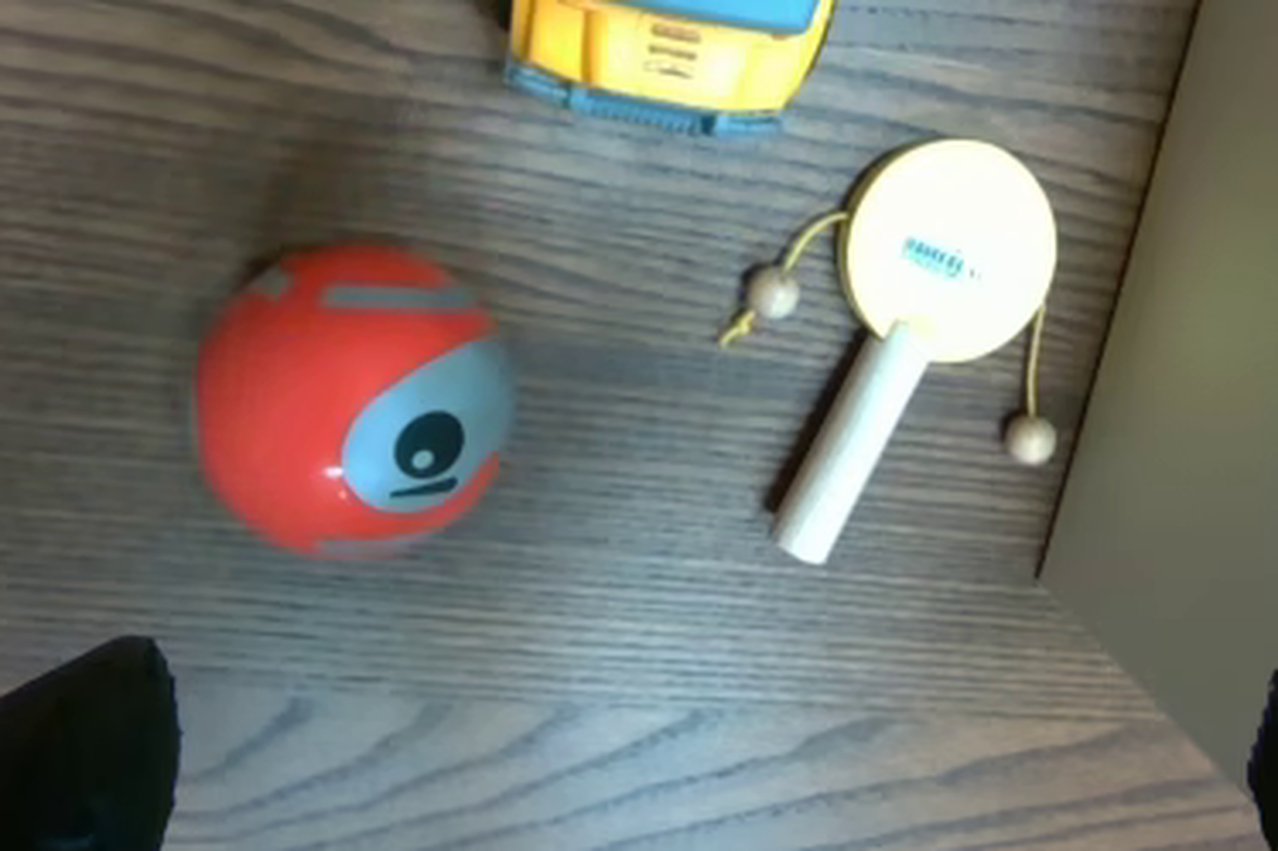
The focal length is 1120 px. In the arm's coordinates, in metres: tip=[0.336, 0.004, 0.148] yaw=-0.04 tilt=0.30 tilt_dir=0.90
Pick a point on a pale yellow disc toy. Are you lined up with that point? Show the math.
Pale yellow disc toy: at (948, 247)
Going straight down, the gripper lands at: (590, 306)
Offset right in the picture ≈ 0.080 m
Offset up in the picture ≈ 0.013 m
Picture right, in the arm's axes = (cos(yaw), sin(yaw)) = (cos(-0.04), sin(-0.04)) = (0.999, -0.040)
Picture up, in the arm's axes = (-sin(yaw), cos(yaw)) = (0.040, 0.999)
Move = offset right × picture right + offset up × picture up = 0.080 × (0.999, -0.040) + 0.013 × (0.040, 0.999) = (0.080, 0.010) m
Goal = tip + move = (0.336, 0.004) + (0.080, 0.010) = (0.416, 0.014) m
Distance to move = √(0.080² + 0.010²) = 0.081 m
Lined up (within 0.02 m)? 0.081 ≥ 0.02, so no
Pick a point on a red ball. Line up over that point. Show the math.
Red ball: at (357, 374)
Going straight down, the gripper lands at: (590, 306)
Offset right in the picture ≈ -0.042 m
Offset up in the picture ≈ 0.001 m
Picture right, in the arm's axes = (cos(yaw), sin(yaw)) = (cos(-0.04), sin(-0.04)) = (0.999, -0.040)
Picture up, in the arm's axes = (-sin(yaw), cos(yaw)) = (0.040, 0.999)
Move = offset right × picture right + offset up × picture up = -0.042 × (0.999, -0.040) + 0.001 × (0.040, 0.999) = (-0.042, 0.003) m
Goal = tip + move = (0.336, 0.004) + (-0.042, 0.003) = (0.294, 0.007) m
Distance to move = √((-0.042)² + 0.003²) = 0.042 m
Lined up before the move (within 0.02 m)? 0.042 ≥ 0.02, so no
